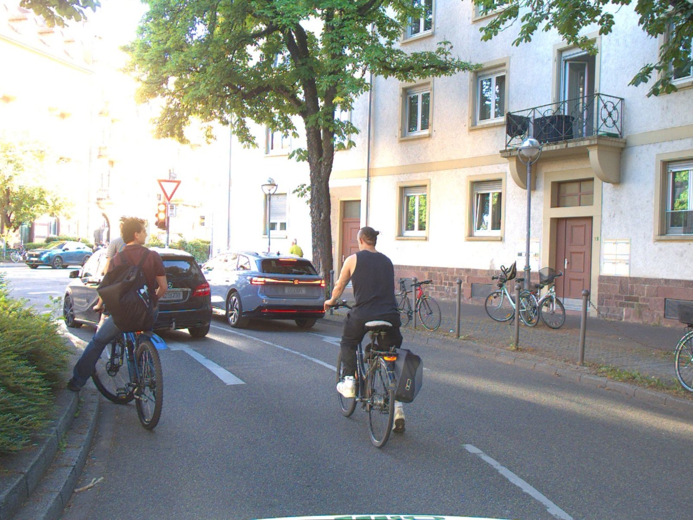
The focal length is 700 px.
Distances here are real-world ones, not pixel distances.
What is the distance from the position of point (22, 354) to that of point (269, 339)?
686 cm

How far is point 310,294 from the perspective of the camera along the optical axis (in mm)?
14151

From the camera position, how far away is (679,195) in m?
15.0

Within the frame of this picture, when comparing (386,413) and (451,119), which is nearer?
(386,413)

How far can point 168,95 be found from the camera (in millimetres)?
21141

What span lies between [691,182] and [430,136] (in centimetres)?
871

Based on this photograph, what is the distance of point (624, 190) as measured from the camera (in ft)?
52.4

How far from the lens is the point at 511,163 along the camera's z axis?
18.0 m

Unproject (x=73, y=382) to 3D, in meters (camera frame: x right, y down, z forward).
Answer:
(-2.56, 1.09, 6.59)

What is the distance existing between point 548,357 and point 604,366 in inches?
40.1

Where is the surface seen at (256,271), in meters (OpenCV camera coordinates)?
(-1.79, 0.23, 13.98)

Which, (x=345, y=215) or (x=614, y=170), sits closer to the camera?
(x=614, y=170)

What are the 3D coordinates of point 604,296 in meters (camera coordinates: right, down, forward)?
(6.03, 0.80, 16.27)

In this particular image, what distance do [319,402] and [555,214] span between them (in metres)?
12.0

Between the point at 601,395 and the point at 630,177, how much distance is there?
354 inches

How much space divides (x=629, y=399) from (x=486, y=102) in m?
14.0

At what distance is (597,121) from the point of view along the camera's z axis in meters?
16.6

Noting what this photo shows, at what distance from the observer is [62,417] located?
17.9 feet

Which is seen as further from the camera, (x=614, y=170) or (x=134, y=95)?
(x=134, y=95)

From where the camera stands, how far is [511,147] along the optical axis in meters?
19.1

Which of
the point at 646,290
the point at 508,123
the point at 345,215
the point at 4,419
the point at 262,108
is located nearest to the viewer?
the point at 4,419

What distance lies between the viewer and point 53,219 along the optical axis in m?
58.0

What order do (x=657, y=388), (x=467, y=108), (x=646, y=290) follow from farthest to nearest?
1. (x=467, y=108)
2. (x=646, y=290)
3. (x=657, y=388)
